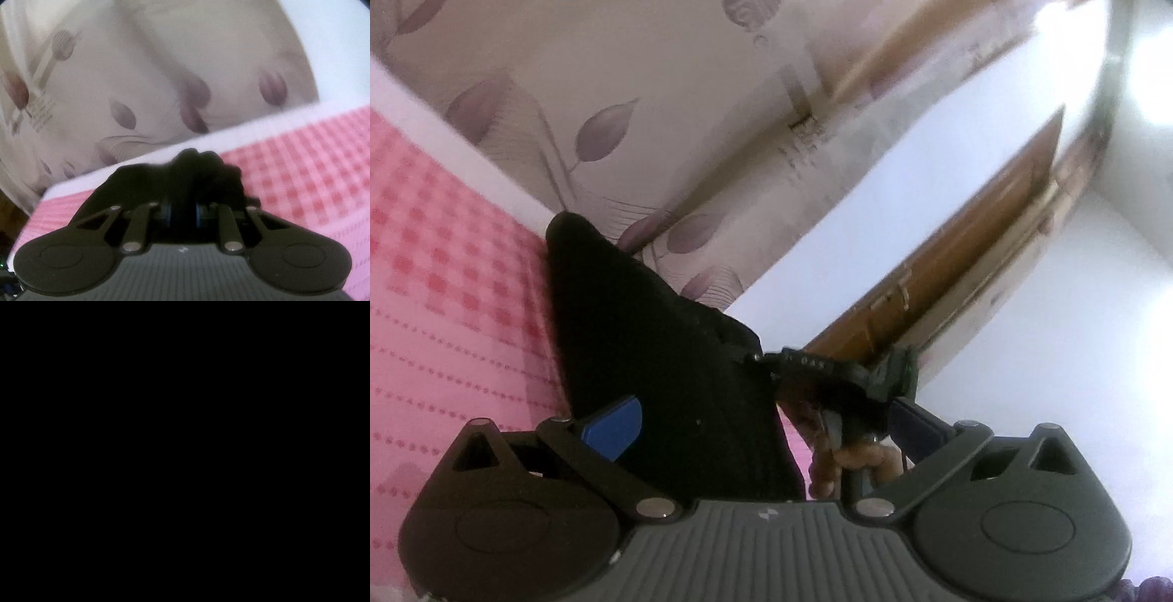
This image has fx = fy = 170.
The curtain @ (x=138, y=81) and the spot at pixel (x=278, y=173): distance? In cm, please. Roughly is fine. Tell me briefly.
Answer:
Around 29 centimeters.
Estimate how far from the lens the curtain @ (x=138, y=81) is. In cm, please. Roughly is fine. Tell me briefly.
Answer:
Maybe 31 centimeters.
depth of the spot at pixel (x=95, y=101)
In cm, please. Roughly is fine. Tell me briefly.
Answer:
About 34 centimeters.
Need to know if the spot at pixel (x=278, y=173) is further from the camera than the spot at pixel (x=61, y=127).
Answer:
No.
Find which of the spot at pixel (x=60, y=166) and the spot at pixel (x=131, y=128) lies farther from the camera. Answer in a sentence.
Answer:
The spot at pixel (x=60, y=166) is deeper.
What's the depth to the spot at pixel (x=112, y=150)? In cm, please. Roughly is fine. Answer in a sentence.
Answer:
The depth is 43 centimeters.
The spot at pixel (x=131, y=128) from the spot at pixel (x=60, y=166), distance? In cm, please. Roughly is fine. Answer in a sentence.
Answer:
It's about 39 centimeters.
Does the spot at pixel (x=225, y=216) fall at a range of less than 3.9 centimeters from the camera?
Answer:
No.
